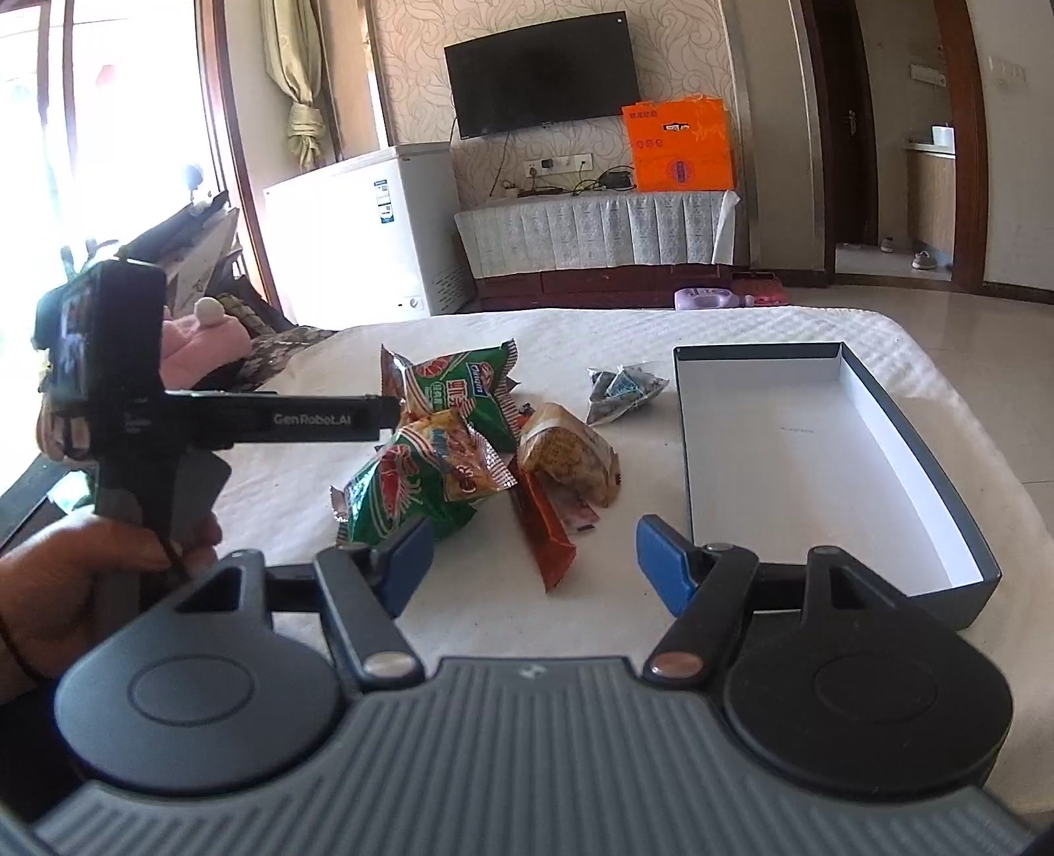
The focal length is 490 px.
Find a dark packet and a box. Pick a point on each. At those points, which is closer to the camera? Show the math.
Dark packet: at (620, 392), depth ≈ 43.1 cm
Box: at (807, 472), depth ≈ 31.4 cm
Comparison: 31.4 < 43.1
Closer to the camera: box
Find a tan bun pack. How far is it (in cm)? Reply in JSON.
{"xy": [570, 455], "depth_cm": 32.8}
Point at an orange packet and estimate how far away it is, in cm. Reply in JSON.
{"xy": [544, 537], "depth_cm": 29.4}
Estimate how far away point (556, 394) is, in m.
0.491
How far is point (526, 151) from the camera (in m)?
2.244
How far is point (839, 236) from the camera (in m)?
2.932
